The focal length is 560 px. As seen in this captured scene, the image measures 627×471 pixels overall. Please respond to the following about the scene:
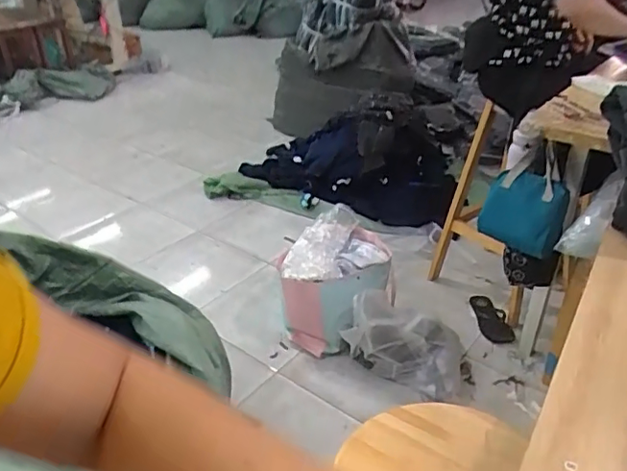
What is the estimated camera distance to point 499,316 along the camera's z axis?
1836 millimetres

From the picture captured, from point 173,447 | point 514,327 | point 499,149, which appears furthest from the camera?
point 499,149

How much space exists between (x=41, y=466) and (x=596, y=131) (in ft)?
3.989

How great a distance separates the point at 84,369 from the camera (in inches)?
12.82

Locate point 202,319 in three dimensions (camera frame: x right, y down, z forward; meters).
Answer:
(-0.301, 0.227, 1.502)

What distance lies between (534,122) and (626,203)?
0.363 metres

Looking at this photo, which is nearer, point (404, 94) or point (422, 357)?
point (422, 357)

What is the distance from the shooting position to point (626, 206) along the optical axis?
0.823 meters

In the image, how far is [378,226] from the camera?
7.767ft

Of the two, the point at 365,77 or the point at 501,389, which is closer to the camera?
the point at 501,389

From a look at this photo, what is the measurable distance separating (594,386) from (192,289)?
5.996 ft

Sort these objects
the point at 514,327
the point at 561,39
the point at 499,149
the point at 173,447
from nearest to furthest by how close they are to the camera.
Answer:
the point at 173,447 → the point at 561,39 → the point at 514,327 → the point at 499,149

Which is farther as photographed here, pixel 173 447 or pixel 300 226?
pixel 300 226

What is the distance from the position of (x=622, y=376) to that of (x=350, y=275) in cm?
107.9

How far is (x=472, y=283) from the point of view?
2067mm

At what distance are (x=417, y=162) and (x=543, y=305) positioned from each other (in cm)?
95.7

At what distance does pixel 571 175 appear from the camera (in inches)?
49.59

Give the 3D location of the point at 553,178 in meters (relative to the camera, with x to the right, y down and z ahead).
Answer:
(0.563, -0.134, 1.303)

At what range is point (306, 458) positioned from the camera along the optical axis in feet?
0.969

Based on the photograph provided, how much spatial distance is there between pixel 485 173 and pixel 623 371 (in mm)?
2176

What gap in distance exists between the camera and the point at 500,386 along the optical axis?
63.56 inches

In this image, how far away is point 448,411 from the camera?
75.0cm

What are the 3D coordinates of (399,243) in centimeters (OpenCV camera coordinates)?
(35.0, 3.3, 225.5)
